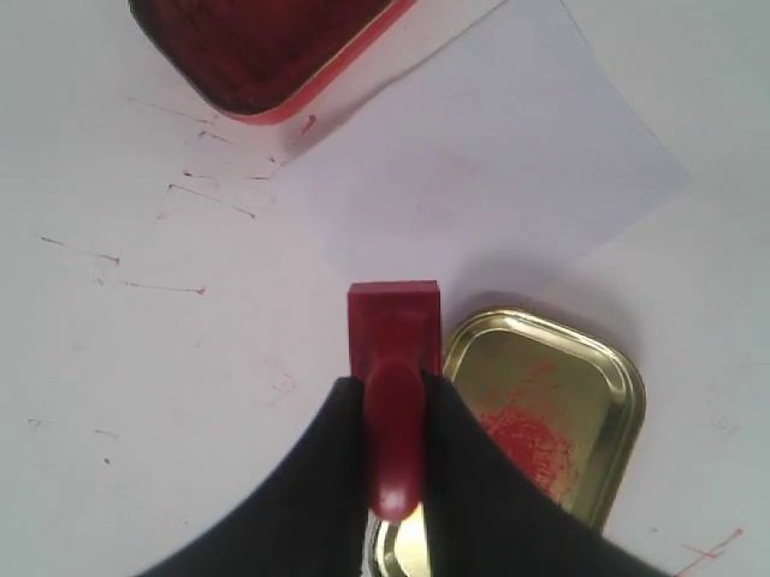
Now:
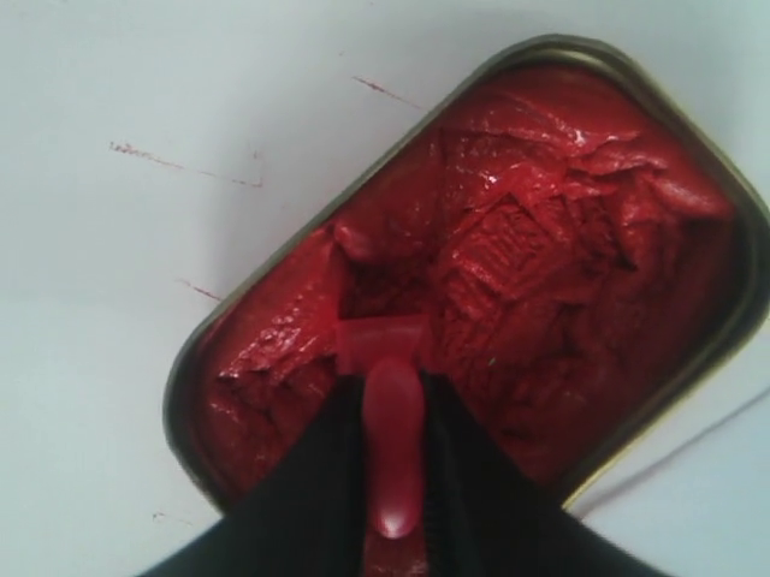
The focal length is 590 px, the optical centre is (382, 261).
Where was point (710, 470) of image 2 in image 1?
[432, 89]
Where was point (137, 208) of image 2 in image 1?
out of view
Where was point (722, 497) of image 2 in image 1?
[439, 105]
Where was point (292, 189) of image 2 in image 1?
out of view
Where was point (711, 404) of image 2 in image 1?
[433, 48]
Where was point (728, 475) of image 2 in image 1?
[443, 92]
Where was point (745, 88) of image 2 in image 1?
out of view
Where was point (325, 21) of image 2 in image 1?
out of view
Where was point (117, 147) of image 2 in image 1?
out of view
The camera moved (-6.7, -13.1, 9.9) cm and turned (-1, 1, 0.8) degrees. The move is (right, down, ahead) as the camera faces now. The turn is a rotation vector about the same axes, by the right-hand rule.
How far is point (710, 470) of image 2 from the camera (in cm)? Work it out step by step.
Same point in image 1: (432, 89)
Lens distortion: small
With the camera's turn undone = (432, 89) rotated by (1, -1, -0.8) degrees = (419, 77)
Disparity in y = 77 − 470 = -393 px
Pixels from centre = 77 − 261 = -184 px
Depth = (focal length × move down − pixels from centre × move ahead) / disparity = (590 × (-13.1) − (-184) × 9.9) / (-393) = (-7729 − (-1821.6)) / (-393) = -5907.4 / (-393) = 15.0 cm
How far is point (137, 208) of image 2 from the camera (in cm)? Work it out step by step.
Same point in image 1: out of view, so can't triangulate
Depth by eye ≈ 15.9 cm
